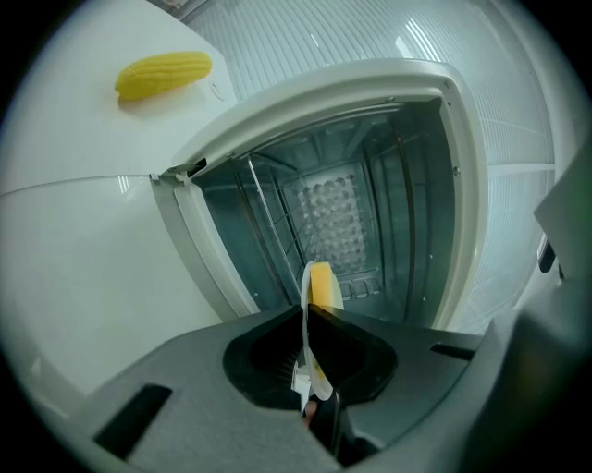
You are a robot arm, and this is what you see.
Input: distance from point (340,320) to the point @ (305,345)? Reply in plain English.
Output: Around 5.1 centimeters, point to point.
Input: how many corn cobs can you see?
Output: there's just one corn cob.
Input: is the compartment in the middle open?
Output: yes, it's open.
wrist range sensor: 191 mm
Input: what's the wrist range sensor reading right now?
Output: it's reading 191 mm.
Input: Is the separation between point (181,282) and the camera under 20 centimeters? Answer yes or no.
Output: yes
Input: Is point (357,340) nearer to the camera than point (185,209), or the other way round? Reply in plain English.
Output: I'd say point (357,340).
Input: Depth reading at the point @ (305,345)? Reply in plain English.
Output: About 9.8 centimeters.
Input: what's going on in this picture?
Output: a dark gripper is holding something thin and pale with a yellow part, in front of an open metal-lined compartment that looks like a small oven. a yellow corn cob sits on a white surface off to the upper left. there's ribbed, see-through-looking paneling behind it all.
